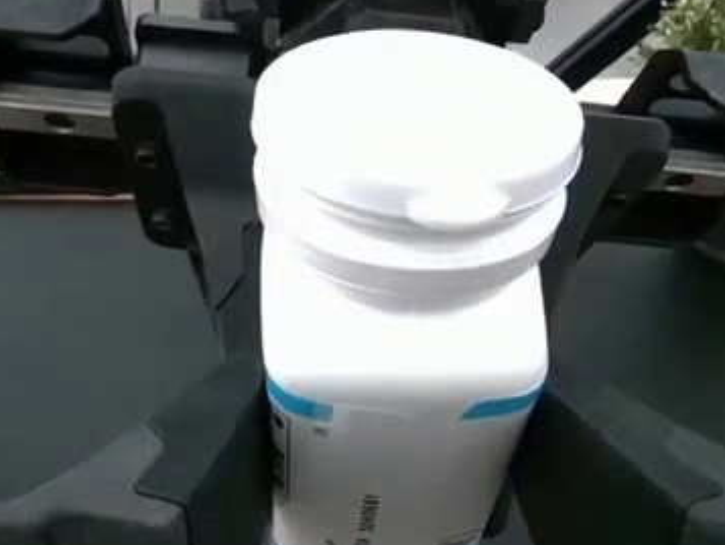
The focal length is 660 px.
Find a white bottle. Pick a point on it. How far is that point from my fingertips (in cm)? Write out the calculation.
Where the fingertips would meet: at (383, 380), depth ≈ 11.0 cm
White bottle: at (419, 127), depth ≈ 7.3 cm
Ahead = object depth - fingertip depth = 7.3 - 11.0 = -3.7 cm
Right of the fingertips ≈ 0.1 cm
Down from the fingertips ≈ -3.4 cm
Distance = √(ahead² + right² + down²) = √((-3.7)² + 0.1² + (-3.4)²) = 5.0 cm
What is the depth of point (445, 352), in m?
0.08
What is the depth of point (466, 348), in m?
0.08
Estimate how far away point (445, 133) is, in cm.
7.2
